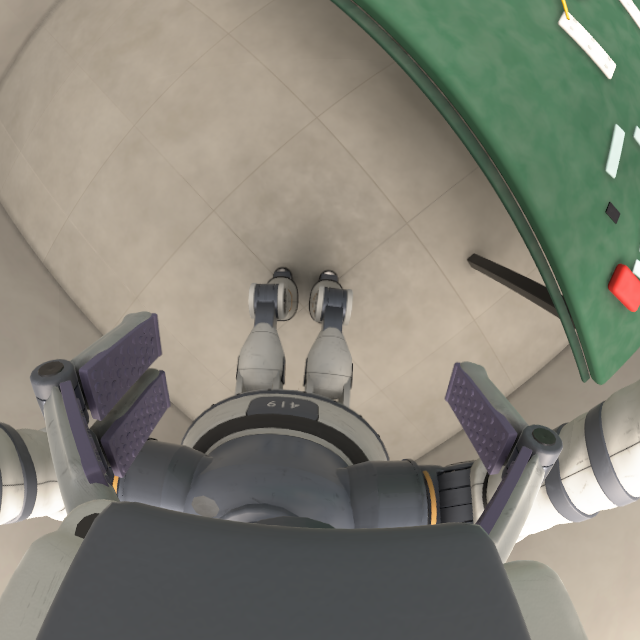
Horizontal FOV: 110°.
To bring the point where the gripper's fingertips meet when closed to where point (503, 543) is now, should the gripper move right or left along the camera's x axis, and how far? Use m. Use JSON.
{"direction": "right", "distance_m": 0.045}

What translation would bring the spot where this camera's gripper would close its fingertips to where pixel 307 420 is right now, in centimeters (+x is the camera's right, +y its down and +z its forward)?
(-1.0, 10.1, 26.2)

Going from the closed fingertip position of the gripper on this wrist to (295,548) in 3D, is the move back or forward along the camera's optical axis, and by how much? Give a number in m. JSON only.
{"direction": "back", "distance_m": 0.113}

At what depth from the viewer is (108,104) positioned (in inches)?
37.26

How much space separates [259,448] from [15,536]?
2.997 feet

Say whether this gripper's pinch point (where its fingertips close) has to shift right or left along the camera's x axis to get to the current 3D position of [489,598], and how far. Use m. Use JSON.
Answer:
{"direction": "right", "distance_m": 0.016}

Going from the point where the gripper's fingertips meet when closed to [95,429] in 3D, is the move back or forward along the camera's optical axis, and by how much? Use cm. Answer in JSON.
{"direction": "back", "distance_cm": 4.1}

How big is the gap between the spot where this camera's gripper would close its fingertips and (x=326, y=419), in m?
0.301

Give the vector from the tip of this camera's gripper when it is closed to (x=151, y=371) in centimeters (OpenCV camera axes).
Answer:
(-6.5, 0.0, -0.5)

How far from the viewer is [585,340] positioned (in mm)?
476

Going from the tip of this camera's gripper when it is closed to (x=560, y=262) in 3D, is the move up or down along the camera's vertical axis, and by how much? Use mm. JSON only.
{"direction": "up", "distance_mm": 111}

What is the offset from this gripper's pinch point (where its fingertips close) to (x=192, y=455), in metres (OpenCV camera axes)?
(-0.125, 0.117, 0.173)

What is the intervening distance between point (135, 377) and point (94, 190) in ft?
4.625

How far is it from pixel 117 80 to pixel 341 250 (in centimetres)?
116.8

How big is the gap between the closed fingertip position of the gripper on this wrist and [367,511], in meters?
0.207

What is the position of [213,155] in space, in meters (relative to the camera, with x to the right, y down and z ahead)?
(-0.383, -0.591, 1.054)

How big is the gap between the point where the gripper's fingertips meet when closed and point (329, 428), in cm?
28.5

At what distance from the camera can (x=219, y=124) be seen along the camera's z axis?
101.2cm

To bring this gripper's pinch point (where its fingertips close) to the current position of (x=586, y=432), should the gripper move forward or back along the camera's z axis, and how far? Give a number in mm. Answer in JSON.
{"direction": "forward", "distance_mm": 41}

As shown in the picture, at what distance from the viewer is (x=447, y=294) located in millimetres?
1247
